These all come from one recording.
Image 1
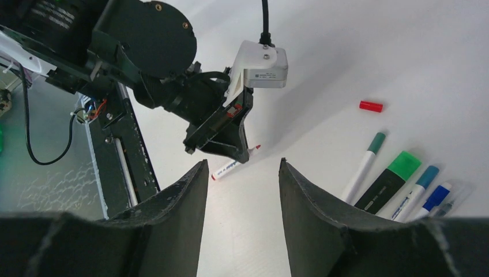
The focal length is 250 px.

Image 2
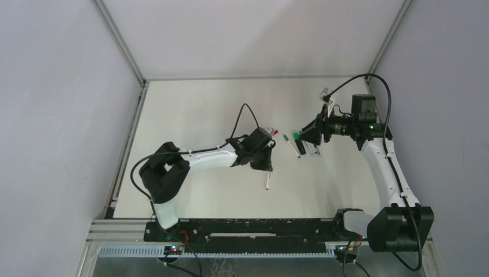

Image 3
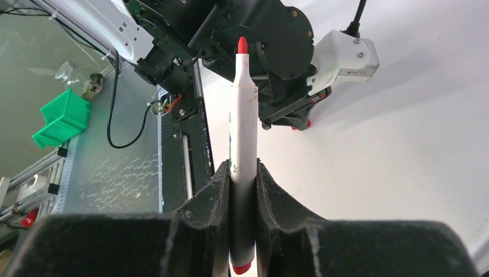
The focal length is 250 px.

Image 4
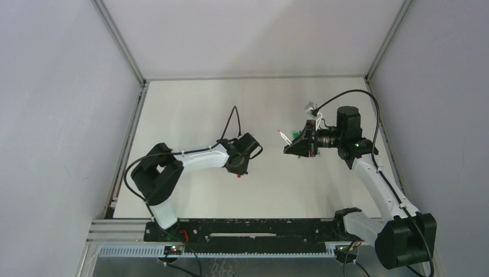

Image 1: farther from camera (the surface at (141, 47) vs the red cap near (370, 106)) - The red cap near (370, 106)
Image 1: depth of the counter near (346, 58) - 400mm
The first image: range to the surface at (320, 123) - 382mm
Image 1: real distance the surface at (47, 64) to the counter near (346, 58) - 521mm
